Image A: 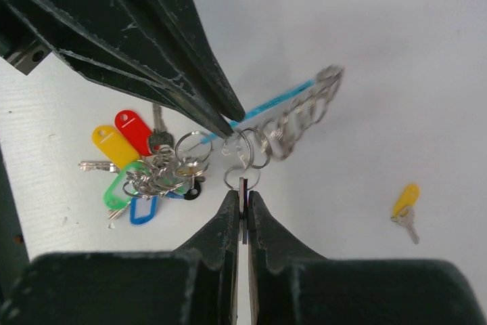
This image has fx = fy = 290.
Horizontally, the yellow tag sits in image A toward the left.
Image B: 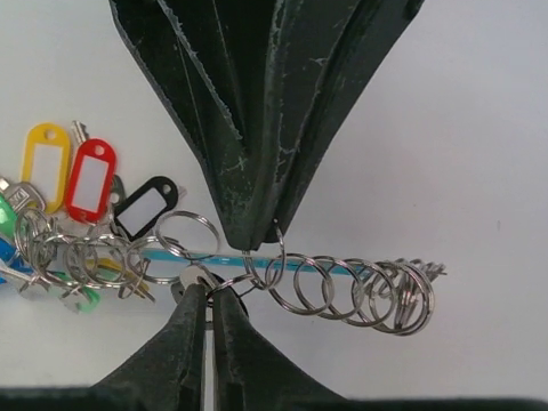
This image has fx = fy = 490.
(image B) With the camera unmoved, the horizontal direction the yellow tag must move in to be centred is right.
